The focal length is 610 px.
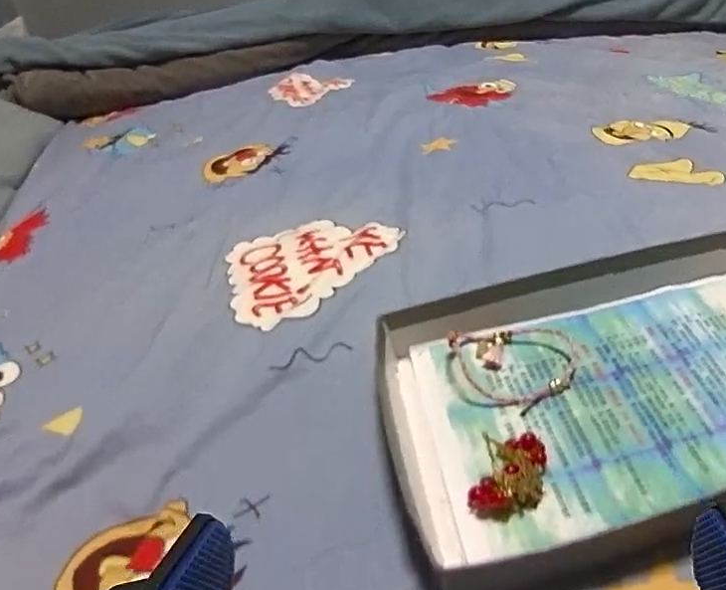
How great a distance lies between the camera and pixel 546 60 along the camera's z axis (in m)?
0.963

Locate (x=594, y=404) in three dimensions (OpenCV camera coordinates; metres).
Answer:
(0.127, 0.060, 0.318)

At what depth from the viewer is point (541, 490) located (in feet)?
0.906

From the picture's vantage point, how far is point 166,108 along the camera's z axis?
40.44 inches

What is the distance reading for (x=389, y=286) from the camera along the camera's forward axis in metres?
0.456

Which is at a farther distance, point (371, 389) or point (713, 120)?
point (713, 120)

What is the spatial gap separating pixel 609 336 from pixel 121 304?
15.24 inches

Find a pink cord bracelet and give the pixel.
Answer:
(515, 366)

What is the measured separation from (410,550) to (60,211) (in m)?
0.637

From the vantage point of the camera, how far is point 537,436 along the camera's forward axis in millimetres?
309

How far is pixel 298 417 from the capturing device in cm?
35.8

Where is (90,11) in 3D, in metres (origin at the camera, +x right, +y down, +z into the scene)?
(-1.085, -1.096, 2.030)

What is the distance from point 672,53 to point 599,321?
2.735 ft

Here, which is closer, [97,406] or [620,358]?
[620,358]

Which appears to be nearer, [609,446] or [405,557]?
[405,557]

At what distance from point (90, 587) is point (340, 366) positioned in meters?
0.205

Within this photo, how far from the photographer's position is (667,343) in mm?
342

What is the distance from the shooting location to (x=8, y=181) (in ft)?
2.696
